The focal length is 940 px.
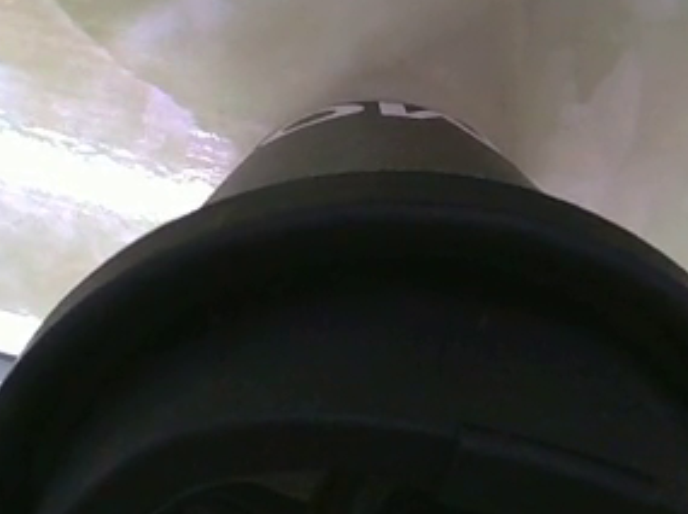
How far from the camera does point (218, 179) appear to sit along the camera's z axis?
0.640 ft

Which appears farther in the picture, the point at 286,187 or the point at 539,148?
the point at 539,148

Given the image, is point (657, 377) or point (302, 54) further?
point (302, 54)

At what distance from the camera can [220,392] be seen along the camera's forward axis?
76 millimetres

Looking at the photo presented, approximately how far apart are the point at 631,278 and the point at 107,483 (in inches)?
1.94

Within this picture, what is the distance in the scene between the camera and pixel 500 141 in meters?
0.191

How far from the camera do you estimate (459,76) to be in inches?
7.31

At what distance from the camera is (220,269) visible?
85 mm

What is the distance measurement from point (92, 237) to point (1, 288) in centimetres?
2.4

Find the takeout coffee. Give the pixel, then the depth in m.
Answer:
[392,430], 0.071 m

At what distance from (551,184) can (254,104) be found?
0.208ft

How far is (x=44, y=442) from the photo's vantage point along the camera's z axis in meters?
0.092

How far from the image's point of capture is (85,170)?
19.5 cm

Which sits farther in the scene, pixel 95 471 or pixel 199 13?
pixel 199 13

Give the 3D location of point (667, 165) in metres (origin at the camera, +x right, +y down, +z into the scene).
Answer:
(0.067, -0.019, 0.192)

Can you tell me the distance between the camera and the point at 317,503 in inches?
3.10

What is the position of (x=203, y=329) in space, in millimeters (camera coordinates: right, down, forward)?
(-12, 6, 85)

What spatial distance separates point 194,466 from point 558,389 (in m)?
0.030
